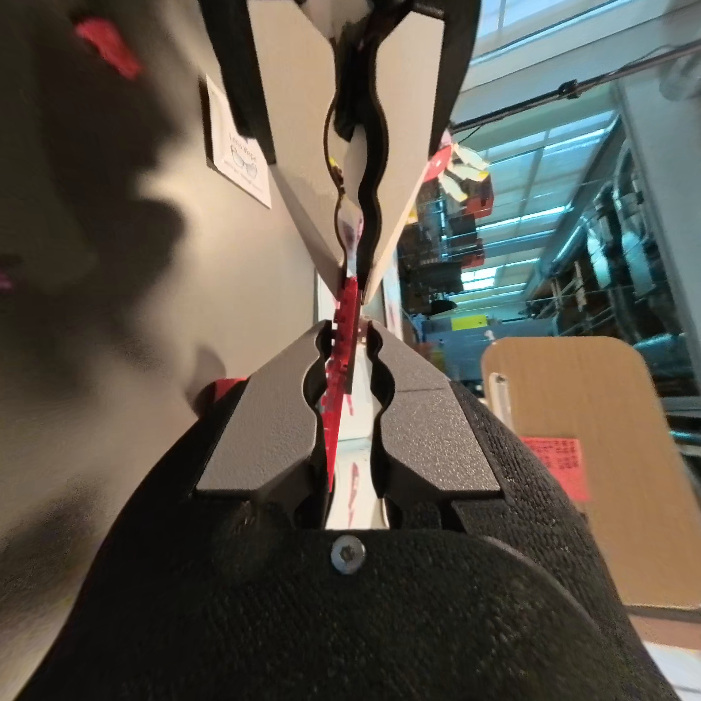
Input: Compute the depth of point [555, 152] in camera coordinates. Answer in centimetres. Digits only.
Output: 382.4
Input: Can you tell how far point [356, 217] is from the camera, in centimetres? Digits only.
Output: 35.3
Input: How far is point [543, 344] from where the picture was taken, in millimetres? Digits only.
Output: 463
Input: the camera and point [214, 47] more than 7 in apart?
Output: no
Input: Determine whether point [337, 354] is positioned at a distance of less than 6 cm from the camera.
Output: no
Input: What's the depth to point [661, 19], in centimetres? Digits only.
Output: 241.6
